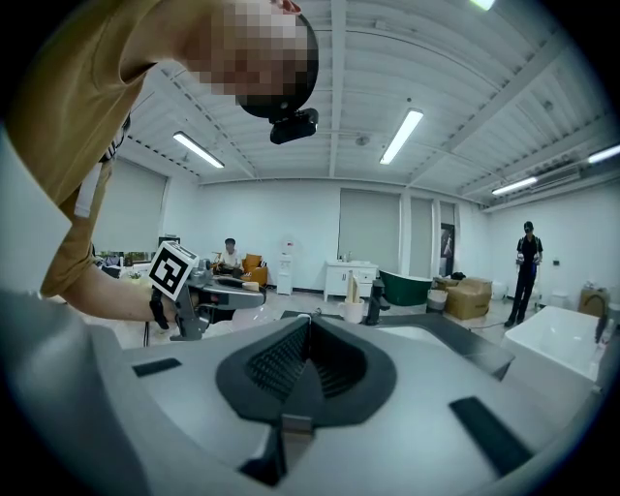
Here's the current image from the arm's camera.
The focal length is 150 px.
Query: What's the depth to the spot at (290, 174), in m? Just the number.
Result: 3.066
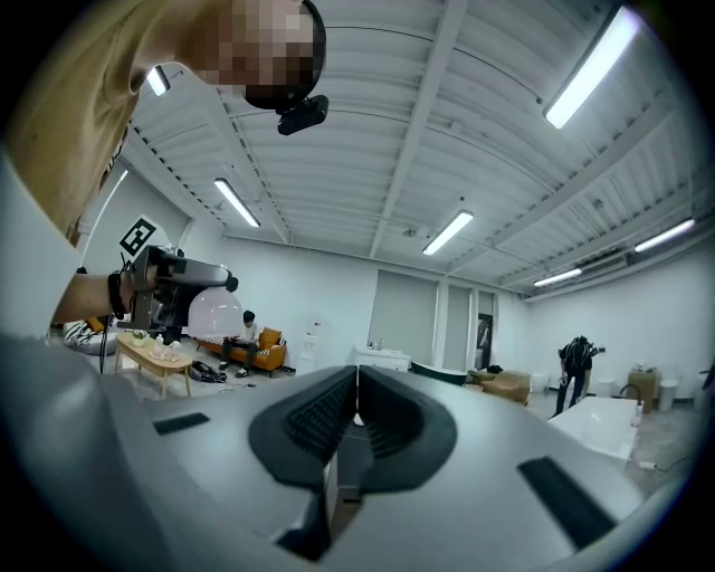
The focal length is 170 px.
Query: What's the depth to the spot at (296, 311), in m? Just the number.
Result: 3.238
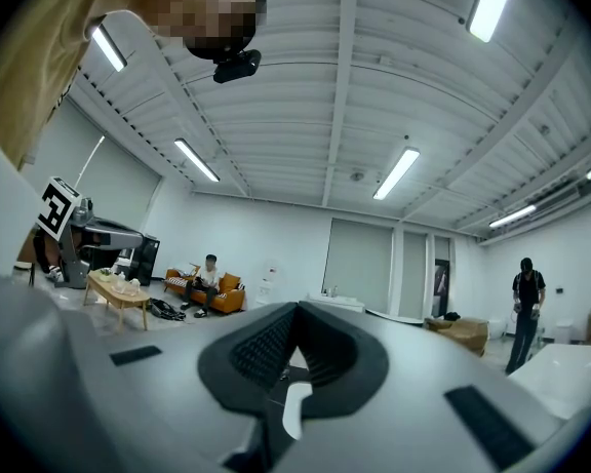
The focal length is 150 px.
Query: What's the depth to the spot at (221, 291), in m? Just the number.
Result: 2.904
